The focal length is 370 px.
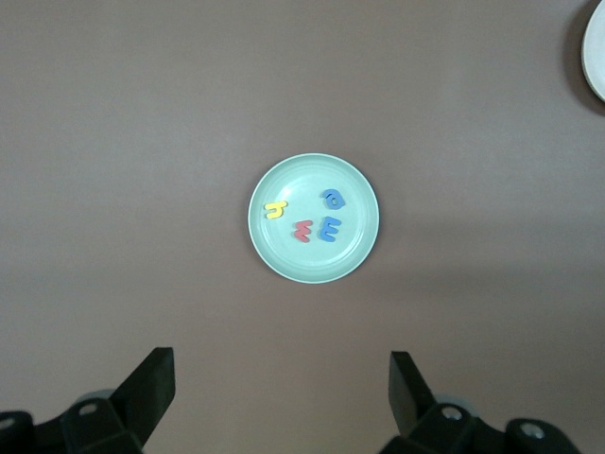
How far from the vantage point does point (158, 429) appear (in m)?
0.64

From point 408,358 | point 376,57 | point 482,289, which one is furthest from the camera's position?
point 482,289

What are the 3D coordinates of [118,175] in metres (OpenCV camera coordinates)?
(-0.300, -0.089, 0.586)

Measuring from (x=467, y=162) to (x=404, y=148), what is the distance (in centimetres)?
10.2

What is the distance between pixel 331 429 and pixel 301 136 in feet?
1.63

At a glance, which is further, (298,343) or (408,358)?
(298,343)

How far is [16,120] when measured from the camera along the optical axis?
1.894 ft

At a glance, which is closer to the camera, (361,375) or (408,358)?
(408,358)

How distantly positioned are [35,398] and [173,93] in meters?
0.57

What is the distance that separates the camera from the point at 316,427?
0.63 metres

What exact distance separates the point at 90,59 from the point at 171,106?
0.14m

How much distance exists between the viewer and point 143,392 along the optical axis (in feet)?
0.40

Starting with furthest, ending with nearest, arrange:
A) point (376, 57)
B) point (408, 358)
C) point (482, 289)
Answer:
point (482, 289), point (376, 57), point (408, 358)

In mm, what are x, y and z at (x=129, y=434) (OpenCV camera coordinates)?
(-42, 49, 87)

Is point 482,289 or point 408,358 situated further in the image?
point 482,289

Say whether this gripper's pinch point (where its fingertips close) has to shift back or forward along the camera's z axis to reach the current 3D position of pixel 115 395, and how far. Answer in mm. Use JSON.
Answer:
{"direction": "back", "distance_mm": 49}

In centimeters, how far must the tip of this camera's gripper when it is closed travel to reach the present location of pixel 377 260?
44.9

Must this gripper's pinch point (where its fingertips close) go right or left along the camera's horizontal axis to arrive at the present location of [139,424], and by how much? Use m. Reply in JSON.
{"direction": "left", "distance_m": 0.045}

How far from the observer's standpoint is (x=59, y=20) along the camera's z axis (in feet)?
1.84

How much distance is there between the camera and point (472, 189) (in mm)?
579

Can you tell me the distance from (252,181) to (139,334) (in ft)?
1.06

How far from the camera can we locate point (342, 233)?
0.59 meters

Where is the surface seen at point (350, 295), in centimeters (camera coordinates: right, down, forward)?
(7.3, 10.6, 60.2)

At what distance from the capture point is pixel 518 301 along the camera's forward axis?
59.9 centimetres

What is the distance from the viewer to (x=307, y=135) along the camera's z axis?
0.57m

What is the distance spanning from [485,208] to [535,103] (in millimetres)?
177

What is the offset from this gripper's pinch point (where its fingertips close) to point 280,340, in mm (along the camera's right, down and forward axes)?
(-32, 120, 449)
